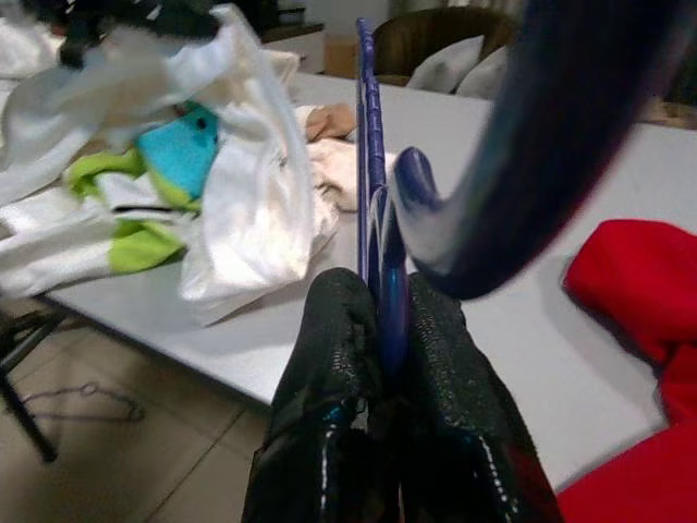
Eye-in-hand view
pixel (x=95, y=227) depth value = 31.7 centimeters
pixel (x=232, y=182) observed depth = 31.2 centimeters
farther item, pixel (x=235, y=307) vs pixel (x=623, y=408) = pixel (x=235, y=307)
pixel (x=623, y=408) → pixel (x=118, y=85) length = 38.9 centimeters
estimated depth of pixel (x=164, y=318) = 29.3 centimeters
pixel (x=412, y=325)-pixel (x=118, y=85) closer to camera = pixel (x=412, y=325)
